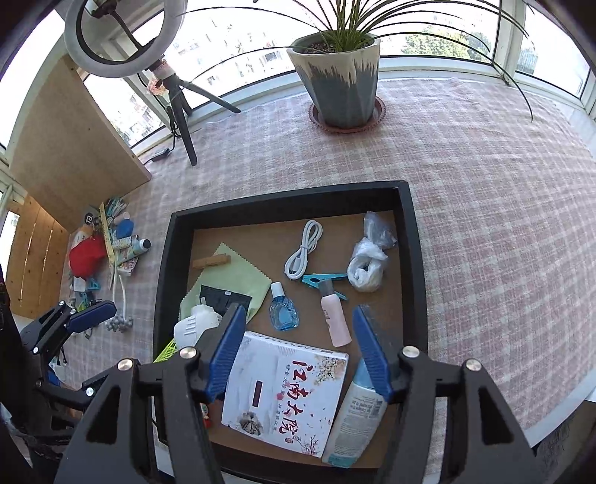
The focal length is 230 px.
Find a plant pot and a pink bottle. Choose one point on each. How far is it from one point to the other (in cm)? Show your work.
Plant pot: pixel (340, 81), depth ≈ 23.8 cm
Pink bottle: pixel (330, 301), depth ≈ 23.1 cm
Difference in the image plane ≈ 27.3 cm
Depth difference = 23.8 - 23.1 = 0.7 cm
Straight-line distance = √(difference in the image plane² + depth difference²) = √(27.3² + 0.7²) = 27.3 cm
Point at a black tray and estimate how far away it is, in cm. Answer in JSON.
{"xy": [350, 198], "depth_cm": 25.7}
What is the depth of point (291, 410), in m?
0.190
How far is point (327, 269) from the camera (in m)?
0.268
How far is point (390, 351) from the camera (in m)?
0.077
